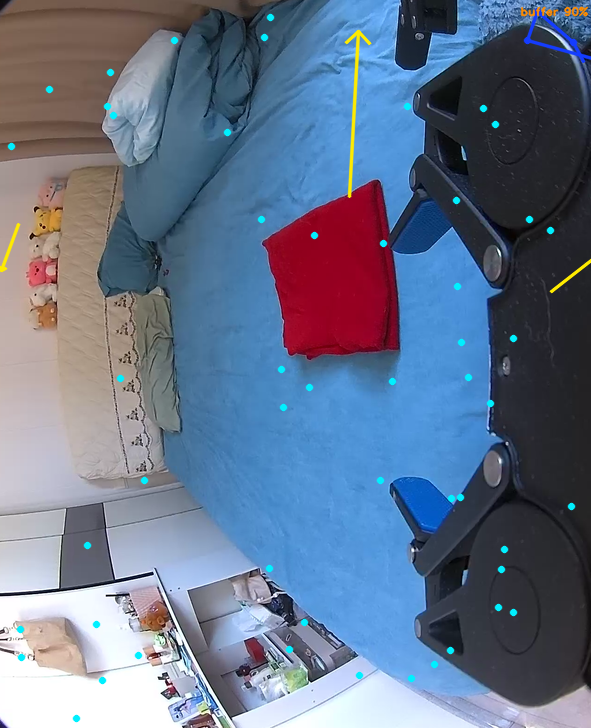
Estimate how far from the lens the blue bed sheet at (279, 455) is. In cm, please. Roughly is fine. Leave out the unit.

71

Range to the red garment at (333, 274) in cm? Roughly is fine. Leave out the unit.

48

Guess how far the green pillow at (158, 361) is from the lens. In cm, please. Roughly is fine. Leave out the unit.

148

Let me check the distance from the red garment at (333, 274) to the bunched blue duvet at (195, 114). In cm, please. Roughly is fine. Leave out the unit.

59

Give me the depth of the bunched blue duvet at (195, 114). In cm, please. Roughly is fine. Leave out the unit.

66

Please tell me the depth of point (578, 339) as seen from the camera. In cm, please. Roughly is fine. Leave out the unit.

4

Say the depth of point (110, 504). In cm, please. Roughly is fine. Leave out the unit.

159

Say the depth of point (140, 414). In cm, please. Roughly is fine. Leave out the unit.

172

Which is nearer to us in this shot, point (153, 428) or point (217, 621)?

point (217, 621)

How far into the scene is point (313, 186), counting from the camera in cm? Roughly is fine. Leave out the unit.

52

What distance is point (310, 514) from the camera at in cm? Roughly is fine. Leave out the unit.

63

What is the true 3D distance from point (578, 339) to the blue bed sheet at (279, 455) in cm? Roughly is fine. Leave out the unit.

70

